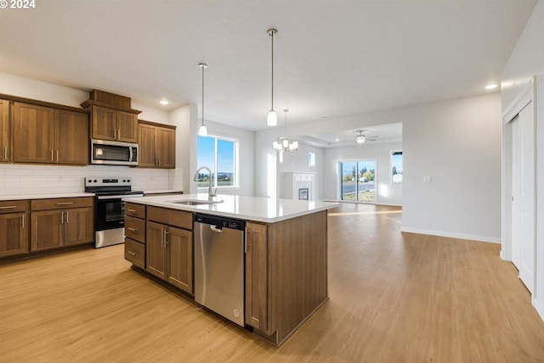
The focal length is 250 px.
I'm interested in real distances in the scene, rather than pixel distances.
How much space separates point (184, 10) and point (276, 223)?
82.7 inches

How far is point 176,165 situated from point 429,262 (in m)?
4.85

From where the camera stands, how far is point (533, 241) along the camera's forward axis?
7.51ft

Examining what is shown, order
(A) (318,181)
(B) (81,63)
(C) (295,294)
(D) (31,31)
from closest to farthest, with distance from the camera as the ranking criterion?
(C) (295,294), (D) (31,31), (B) (81,63), (A) (318,181)

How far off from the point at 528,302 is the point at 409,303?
1.08 meters

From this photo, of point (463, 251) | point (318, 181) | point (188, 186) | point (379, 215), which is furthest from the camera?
point (318, 181)

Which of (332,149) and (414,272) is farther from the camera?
(332,149)

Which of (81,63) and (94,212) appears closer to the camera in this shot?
(81,63)

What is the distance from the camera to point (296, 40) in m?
2.70

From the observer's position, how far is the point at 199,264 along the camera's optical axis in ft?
6.75

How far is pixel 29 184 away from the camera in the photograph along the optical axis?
12.3 ft

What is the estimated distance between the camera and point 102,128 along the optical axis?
415 centimetres

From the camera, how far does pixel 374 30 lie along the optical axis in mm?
2524

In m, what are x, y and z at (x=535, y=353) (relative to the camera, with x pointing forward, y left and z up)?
(1.60, -1.70, -1.10)

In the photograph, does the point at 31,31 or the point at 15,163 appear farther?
the point at 15,163

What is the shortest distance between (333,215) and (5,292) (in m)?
6.75

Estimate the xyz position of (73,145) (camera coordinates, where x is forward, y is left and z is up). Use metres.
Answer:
(3.97, 3.21, 0.59)

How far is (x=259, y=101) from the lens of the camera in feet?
16.0

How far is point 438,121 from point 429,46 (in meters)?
2.43

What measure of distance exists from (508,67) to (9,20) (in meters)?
5.58

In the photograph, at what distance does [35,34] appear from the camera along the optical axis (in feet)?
8.50

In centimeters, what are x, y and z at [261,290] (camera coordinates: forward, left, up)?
(164, 7, -72)

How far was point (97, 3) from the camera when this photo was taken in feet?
7.02
